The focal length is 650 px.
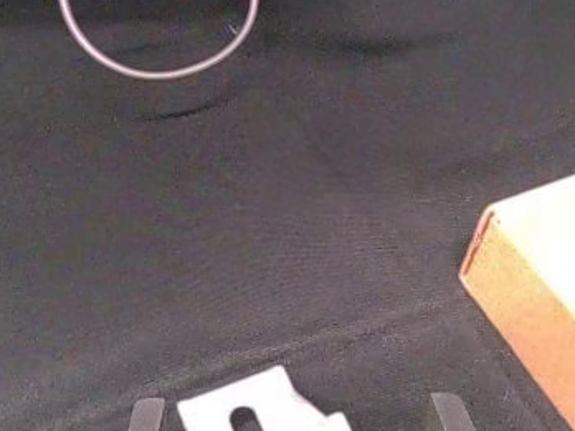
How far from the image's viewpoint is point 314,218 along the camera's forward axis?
0.26 metres

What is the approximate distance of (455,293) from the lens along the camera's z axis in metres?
0.24

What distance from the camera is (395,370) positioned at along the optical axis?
0.729 feet

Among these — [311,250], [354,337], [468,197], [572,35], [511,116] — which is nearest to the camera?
[354,337]

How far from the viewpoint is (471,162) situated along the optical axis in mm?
291

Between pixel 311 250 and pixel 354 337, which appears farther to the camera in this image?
pixel 311 250

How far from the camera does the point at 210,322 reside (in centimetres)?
22.8

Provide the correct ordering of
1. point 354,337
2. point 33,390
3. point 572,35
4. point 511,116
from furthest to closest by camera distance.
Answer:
1. point 572,35
2. point 511,116
3. point 354,337
4. point 33,390

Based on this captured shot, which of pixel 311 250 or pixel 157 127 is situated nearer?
pixel 311 250

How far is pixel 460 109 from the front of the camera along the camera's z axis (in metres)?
0.31

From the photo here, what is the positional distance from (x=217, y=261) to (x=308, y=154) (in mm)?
69

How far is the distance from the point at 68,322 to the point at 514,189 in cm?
18.9

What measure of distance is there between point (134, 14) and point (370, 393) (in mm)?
235

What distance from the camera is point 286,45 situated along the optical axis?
335 millimetres

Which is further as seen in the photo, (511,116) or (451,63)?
(451,63)

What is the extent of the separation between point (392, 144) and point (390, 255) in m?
0.06

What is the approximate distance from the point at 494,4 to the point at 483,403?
249 millimetres

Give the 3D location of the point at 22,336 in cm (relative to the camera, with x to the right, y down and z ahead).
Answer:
(-9.1, 4.1, 21.9)

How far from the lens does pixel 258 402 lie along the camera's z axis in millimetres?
201

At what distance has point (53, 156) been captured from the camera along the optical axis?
0.895 feet

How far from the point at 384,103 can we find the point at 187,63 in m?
0.10

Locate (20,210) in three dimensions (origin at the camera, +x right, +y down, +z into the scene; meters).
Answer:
(-0.106, -0.002, 0.253)

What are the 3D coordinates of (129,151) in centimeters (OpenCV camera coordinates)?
(-6.9, -2.8, 27.8)
